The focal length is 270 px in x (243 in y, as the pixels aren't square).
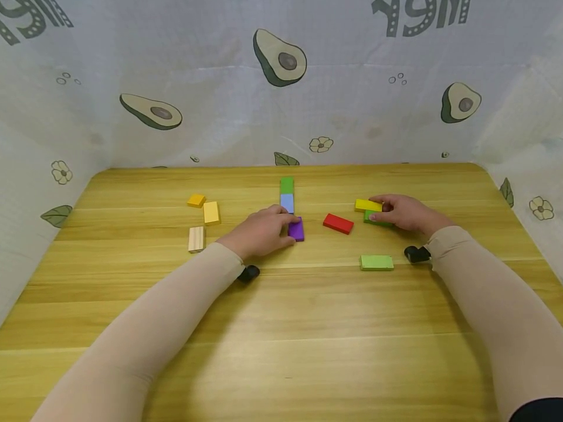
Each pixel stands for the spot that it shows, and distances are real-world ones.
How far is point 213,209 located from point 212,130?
0.623ft

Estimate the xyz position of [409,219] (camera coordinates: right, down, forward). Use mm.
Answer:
(239, 19, 492)

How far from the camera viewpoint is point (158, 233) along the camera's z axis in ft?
1.938

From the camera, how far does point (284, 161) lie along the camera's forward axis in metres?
0.697

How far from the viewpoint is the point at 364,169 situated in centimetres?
68.1

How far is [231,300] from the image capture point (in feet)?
1.650

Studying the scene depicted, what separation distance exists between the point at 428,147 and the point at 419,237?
0.865 feet

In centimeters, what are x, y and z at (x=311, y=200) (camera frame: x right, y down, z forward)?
(6.9, -2.6, 63.1)

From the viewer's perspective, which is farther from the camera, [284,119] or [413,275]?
[284,119]

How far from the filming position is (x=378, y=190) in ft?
2.095

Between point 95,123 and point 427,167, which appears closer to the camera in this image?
point 95,123

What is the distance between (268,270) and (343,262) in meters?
0.147

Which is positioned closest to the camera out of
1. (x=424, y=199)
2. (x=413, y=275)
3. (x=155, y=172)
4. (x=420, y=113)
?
(x=413, y=275)

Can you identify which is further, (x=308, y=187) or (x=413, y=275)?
(x=308, y=187)

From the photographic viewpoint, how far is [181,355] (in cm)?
45.6

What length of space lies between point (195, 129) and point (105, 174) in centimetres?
27.4

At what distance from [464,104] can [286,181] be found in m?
0.420

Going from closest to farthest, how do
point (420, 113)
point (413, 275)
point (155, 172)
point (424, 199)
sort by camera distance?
point (413, 275)
point (420, 113)
point (424, 199)
point (155, 172)

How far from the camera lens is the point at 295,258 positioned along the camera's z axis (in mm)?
544

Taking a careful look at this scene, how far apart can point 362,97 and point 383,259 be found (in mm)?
356

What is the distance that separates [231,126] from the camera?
0.599 metres

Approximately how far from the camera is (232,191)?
2.162 feet

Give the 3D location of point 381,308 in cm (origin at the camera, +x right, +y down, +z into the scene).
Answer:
(17.8, 19.1, 47.0)
